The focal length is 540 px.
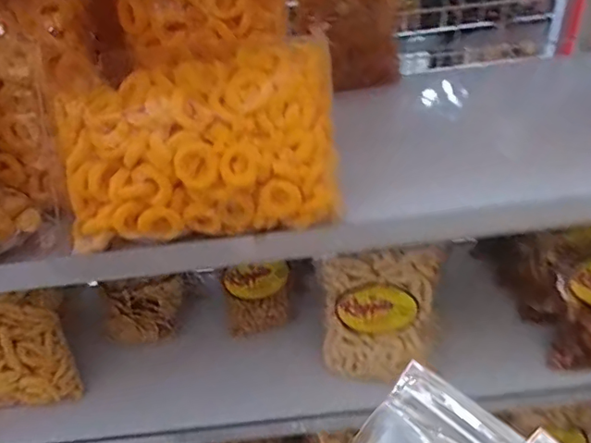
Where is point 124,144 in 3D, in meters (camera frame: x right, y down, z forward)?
(-0.130, -0.058, 0.411)

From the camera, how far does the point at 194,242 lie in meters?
0.453

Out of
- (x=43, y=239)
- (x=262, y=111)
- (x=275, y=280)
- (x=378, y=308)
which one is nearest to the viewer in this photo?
(x=262, y=111)

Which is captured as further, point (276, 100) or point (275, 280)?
point (275, 280)

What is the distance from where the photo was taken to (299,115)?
413 millimetres

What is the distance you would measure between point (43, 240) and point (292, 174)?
23.0 centimetres

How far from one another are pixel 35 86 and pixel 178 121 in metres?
0.122

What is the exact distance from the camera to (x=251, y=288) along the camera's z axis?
739 mm

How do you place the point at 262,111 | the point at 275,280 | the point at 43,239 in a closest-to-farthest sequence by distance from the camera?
the point at 262,111, the point at 43,239, the point at 275,280

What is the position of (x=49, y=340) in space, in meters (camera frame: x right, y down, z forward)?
(-0.308, 0.149, 0.668)

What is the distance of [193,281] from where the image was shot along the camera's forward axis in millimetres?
807

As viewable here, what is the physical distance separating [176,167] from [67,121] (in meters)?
0.091

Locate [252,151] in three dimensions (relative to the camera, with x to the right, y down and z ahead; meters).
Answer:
(-0.033, -0.052, 0.409)

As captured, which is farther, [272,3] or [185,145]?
[272,3]

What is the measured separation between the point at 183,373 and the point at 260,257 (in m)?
0.339

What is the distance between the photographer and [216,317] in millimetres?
757

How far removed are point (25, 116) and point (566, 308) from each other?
2.076 ft

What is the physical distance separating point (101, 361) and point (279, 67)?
1.718 feet

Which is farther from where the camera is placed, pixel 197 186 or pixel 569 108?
pixel 569 108

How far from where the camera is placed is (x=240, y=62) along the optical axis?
1.394 ft

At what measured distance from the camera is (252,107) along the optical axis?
0.408 m

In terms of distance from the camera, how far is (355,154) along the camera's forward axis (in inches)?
36.60

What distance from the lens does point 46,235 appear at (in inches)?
18.35
